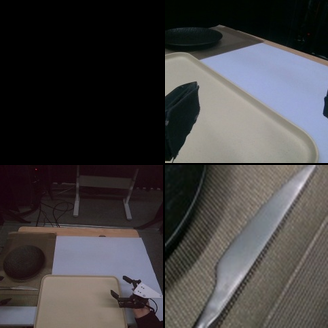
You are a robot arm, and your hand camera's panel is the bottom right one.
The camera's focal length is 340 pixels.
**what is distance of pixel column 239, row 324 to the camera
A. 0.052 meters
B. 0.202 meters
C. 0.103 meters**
B

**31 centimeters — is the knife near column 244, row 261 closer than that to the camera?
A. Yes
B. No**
A

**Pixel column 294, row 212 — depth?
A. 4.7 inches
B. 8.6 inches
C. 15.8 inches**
B

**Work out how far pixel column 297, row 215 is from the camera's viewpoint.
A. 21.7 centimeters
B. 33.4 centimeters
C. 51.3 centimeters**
A

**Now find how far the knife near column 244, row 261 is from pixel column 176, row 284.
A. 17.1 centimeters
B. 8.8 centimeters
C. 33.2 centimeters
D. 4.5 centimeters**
D

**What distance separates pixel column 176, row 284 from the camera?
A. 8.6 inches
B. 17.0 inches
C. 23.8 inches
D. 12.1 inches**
A

